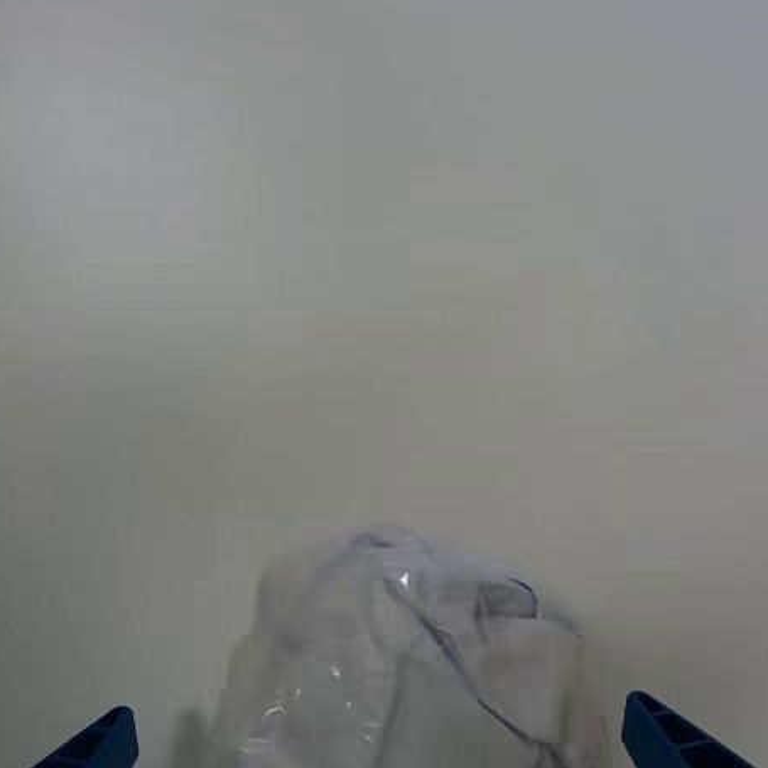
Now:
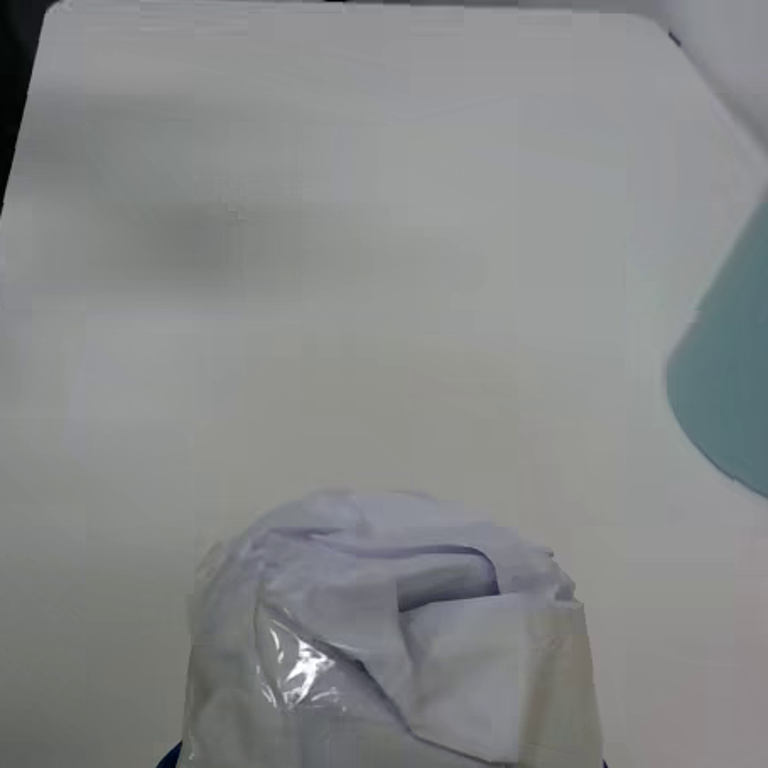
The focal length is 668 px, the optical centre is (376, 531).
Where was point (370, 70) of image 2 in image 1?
out of view
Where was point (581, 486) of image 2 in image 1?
[742, 174]
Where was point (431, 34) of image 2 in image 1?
out of view
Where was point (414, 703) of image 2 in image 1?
moved
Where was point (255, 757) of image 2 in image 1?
moved
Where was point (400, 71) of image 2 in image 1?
out of view
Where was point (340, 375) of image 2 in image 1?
[309, 19]
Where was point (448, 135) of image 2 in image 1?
out of view
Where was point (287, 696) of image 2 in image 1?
moved
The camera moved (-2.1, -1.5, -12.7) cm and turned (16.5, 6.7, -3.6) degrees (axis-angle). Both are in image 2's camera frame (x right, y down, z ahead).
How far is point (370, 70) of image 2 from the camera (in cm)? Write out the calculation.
Same point in image 1: out of view, so can't triangulate
Estimated depth ≈ 58.8 cm
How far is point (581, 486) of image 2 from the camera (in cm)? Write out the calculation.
Same point in image 1: (742, 174)
Lens distortion: too large to triangulate
Estimated depth ≈ 35.4 cm
